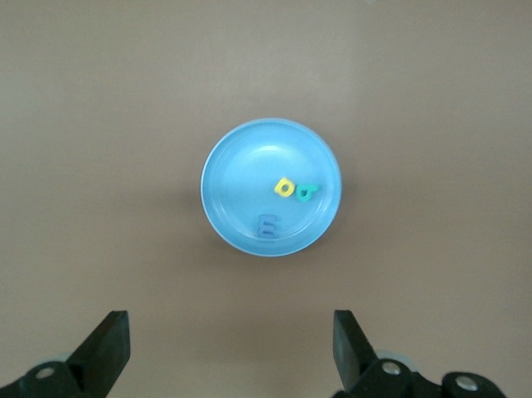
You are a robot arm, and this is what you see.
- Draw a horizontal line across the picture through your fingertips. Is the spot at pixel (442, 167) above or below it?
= above
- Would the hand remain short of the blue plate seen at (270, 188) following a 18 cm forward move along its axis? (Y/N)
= Y
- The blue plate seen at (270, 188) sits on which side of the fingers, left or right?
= right
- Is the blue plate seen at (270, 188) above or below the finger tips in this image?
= above
